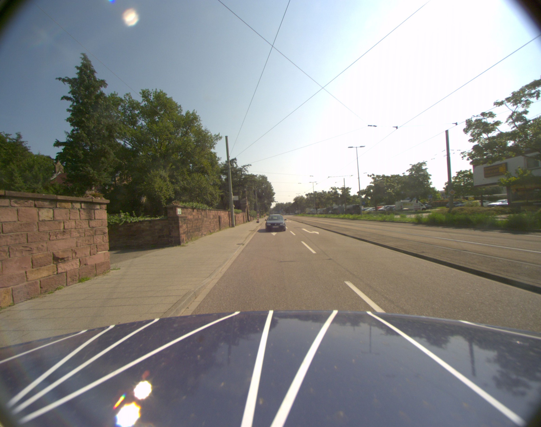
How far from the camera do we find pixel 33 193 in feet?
54.5

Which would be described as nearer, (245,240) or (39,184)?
(245,240)

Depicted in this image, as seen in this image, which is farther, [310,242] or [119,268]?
[310,242]

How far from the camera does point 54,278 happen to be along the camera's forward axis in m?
3.89

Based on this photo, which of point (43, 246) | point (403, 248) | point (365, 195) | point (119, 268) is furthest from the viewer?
point (365, 195)

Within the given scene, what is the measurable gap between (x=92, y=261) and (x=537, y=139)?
88.7 feet

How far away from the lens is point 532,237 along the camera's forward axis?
781cm

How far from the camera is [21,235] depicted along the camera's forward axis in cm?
343

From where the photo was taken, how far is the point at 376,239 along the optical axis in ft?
33.0

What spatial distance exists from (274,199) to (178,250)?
220ft

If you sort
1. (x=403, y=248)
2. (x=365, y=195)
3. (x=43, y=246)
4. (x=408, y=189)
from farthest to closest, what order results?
1. (x=365, y=195)
2. (x=408, y=189)
3. (x=403, y=248)
4. (x=43, y=246)

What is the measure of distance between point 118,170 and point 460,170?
69636 millimetres

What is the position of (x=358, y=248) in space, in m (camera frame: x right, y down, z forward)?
(3.79, 1.44, 8.33)

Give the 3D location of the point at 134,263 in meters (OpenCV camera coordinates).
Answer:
(-5.09, 1.77, 7.07)

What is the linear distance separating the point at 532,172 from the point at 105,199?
4939 cm

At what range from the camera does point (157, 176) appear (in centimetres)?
2083

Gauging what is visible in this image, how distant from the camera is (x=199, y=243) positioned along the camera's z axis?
1085 centimetres

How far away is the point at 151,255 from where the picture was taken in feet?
27.3

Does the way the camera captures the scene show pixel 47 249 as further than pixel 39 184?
No

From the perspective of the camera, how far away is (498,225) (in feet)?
31.6

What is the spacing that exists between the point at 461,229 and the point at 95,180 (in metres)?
21.3

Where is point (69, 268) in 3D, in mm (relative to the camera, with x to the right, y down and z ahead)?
(-4447, 1169, 4182)

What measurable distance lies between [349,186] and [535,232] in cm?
5466
